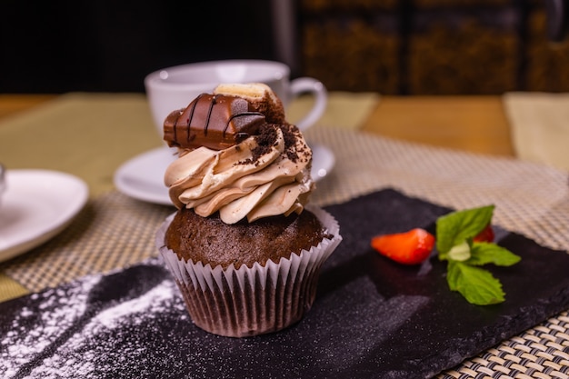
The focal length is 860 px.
The camera sees the white plate near x=160, y=158 at a depth of 21 inches.
The white teacup near x=228, y=71 appears at a camera distance of 22 inches.
From the viewpoint of this photo, the white pleated paper cup near x=251, y=287 is 14 inches away.
